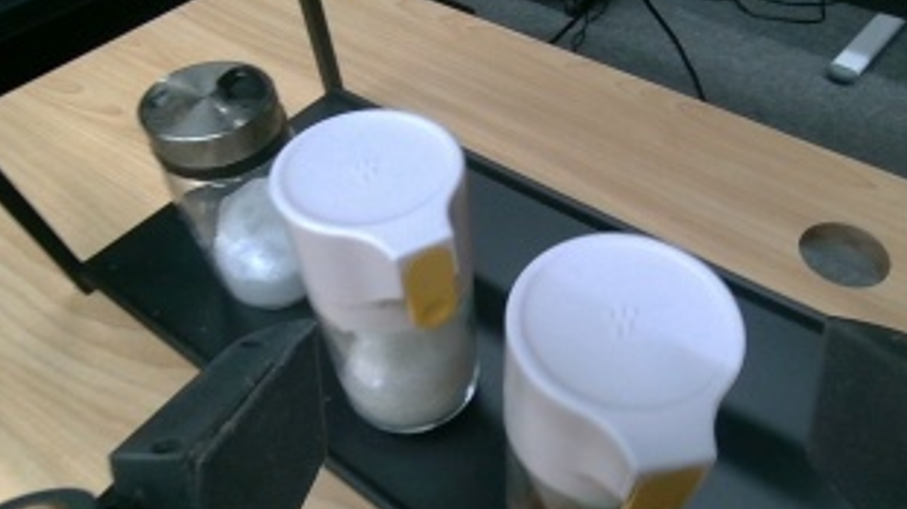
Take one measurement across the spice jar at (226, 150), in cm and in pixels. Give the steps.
True size ≈ 11.5 cm
Endpoints: (190, 65), (292, 302)
Size in pixels = √((292 − 190)² + (302 − 65)²) = 258 px
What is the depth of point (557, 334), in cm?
15.7
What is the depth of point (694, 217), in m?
0.379
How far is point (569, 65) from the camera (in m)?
0.478
